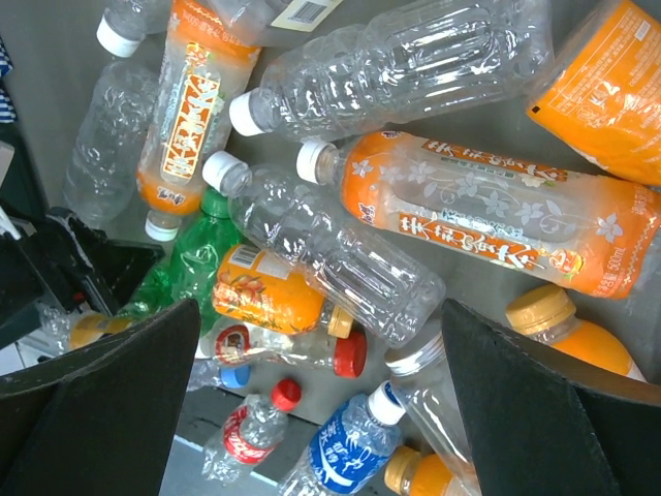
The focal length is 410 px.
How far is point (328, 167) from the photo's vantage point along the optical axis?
0.932ft

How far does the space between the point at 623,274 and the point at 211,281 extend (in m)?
0.302

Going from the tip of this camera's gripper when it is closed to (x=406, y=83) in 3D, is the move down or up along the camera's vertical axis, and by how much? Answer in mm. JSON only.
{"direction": "up", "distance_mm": 113}

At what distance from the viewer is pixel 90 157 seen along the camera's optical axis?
0.379 meters

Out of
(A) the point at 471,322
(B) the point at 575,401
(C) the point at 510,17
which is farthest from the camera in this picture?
(C) the point at 510,17

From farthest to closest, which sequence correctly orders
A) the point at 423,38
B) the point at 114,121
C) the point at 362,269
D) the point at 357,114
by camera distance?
the point at 114,121
the point at 362,269
the point at 357,114
the point at 423,38

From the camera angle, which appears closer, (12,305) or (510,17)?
(510,17)

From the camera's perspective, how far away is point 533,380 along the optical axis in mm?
84

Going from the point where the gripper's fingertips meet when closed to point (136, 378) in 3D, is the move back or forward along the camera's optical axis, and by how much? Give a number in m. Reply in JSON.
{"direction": "back", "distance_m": 0.050}

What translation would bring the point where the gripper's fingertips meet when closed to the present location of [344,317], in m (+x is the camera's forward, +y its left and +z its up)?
(0.185, -0.015, -0.035)

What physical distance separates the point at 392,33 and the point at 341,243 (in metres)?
0.137

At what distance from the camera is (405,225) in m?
0.259

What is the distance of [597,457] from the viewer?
6.4cm

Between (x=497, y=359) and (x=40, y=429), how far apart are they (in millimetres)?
97

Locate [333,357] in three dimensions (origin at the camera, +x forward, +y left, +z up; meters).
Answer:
(0.352, -0.002, -0.092)

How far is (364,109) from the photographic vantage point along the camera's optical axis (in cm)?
24.7

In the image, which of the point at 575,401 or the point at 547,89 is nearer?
the point at 575,401

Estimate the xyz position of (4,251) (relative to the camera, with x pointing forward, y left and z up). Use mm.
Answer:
(291, 237, 0)

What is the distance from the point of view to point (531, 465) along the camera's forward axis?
0.085m

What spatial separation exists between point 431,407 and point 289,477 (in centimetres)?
20.9

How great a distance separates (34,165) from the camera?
51.0 centimetres

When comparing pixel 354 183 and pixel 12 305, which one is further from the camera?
pixel 12 305

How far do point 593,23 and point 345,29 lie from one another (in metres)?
0.129

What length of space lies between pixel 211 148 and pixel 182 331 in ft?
0.732

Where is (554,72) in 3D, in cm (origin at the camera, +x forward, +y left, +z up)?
(19.1, -10.7, 8.5)

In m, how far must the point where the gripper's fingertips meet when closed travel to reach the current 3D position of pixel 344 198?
0.136

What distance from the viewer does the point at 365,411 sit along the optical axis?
36.2 cm
